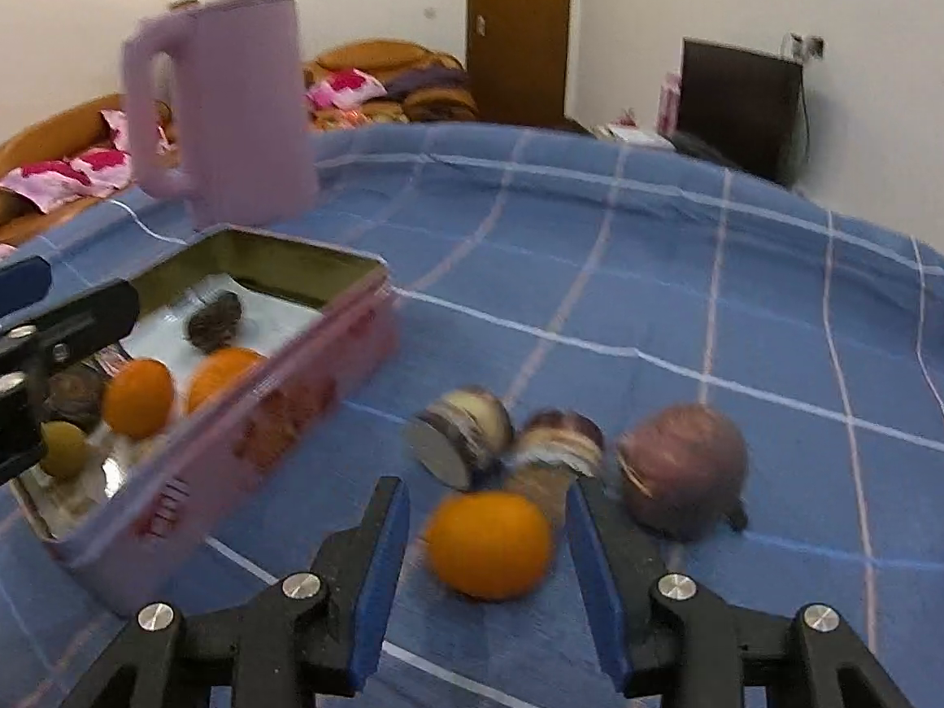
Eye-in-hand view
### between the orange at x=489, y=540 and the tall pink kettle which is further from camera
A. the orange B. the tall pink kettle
B

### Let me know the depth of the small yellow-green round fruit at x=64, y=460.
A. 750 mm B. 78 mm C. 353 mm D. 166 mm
D

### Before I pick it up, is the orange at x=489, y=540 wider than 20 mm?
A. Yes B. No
A

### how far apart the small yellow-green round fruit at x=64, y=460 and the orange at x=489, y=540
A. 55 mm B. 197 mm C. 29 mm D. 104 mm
B

